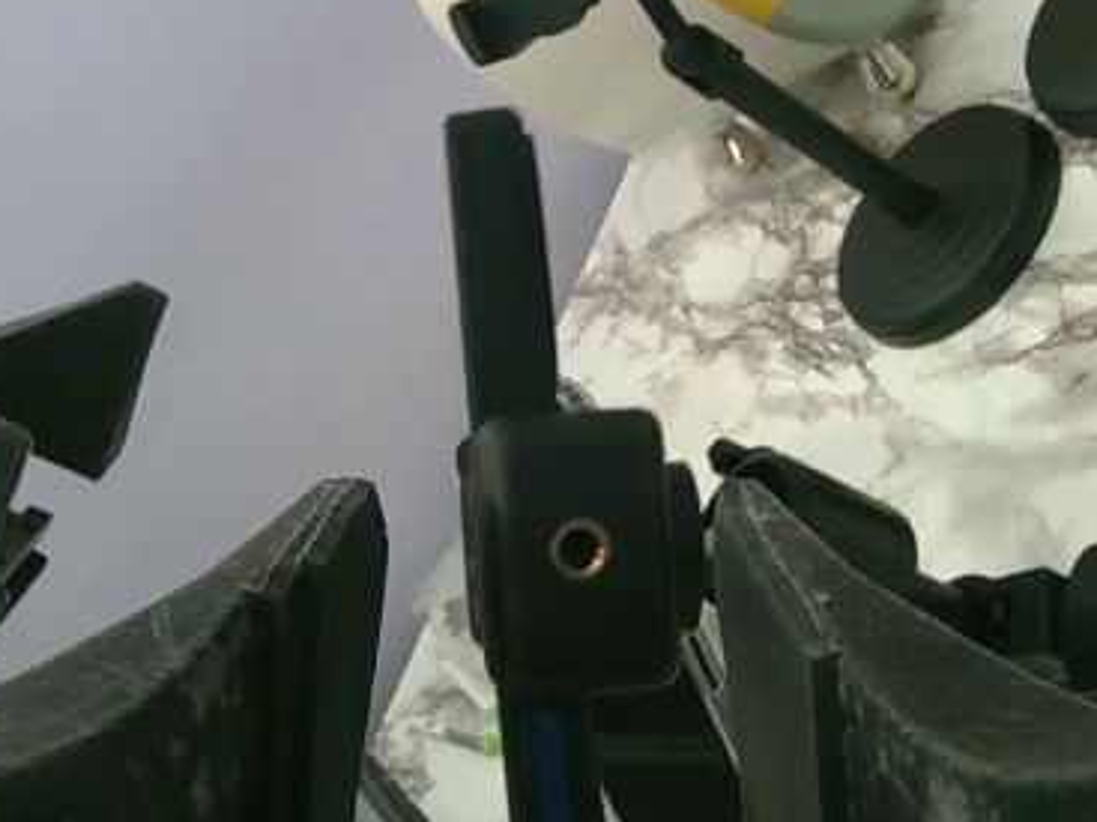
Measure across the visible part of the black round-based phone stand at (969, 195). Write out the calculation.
True size ≈ 10.8 cm
Edges: (876, 335), (1024, 114)
Size in the image = √((1024 - 876)² + (335 - 114)²) = 266 px
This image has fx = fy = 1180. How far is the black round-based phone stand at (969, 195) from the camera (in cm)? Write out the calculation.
Distance = focal length · true size / size in the image = 1180 · 10.8 / 266 = 47.9 cm
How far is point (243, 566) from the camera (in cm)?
11.2
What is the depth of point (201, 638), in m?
0.092
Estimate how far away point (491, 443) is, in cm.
15.5
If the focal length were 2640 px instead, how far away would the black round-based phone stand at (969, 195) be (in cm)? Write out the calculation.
Distance = focal length · true size / size in the image = 2640 · 10.8 / 266 = 107.2 cm
